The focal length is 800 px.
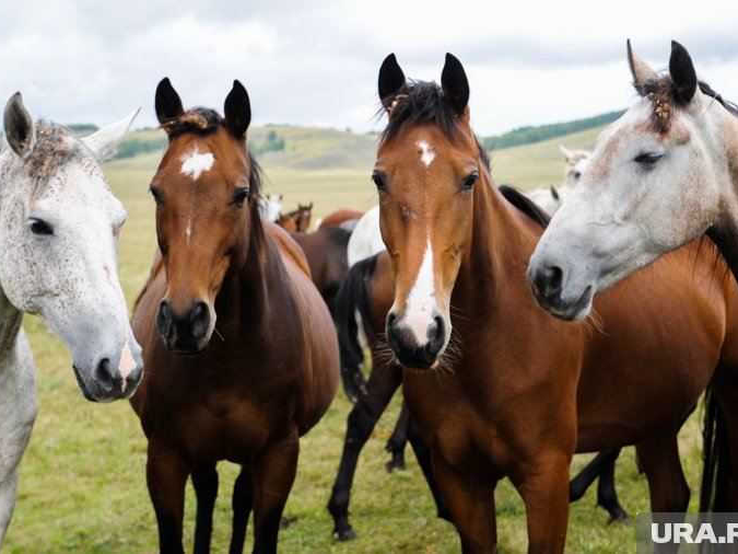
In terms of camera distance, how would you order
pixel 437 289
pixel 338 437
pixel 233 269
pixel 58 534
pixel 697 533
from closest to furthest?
pixel 437 289, pixel 233 269, pixel 697 533, pixel 58 534, pixel 338 437

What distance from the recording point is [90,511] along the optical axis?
6.08m

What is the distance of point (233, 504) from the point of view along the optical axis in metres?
4.80

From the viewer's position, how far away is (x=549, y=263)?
2.67 meters

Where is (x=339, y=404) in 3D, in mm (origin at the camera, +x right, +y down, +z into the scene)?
(-326, 1407, 8883)

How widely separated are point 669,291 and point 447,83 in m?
1.74

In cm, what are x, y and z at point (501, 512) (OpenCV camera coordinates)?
(95, 168, 575)

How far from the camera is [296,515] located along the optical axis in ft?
19.5

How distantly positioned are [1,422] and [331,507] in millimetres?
2827

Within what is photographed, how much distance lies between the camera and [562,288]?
8.76 feet

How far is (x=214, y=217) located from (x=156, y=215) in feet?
1.00

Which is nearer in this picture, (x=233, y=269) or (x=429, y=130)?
(x=429, y=130)

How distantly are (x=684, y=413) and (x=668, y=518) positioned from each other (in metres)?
0.60

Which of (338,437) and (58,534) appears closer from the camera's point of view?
(58,534)

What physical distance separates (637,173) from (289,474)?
2196mm

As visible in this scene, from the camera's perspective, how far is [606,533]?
5292 millimetres

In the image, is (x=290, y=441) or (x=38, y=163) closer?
(x=38, y=163)

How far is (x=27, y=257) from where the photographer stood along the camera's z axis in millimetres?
2847

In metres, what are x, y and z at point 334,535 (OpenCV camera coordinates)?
(-0.24, 1.79, 5.57)

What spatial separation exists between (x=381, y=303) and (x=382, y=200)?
1.64 metres

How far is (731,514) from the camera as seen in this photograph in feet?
14.4

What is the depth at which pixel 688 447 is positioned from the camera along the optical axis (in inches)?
279

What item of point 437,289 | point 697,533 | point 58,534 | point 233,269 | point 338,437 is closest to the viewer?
point 437,289
